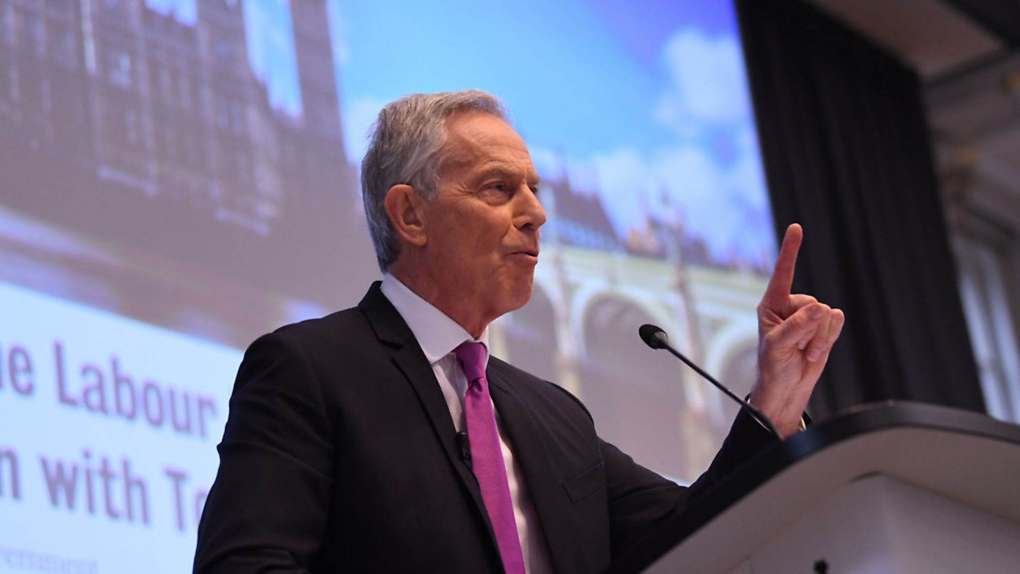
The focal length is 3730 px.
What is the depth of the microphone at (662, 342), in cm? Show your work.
Edges: (642, 324), (778, 438)
True size across the line of sight ≈ 17.5 cm
Size in the image = sqrt((778 - 642)^2 + (438 - 324)^2) = 177 px
Depth = focal length * true size / size in the image = 3730 * 17.5 / 177 = 368.8 cm
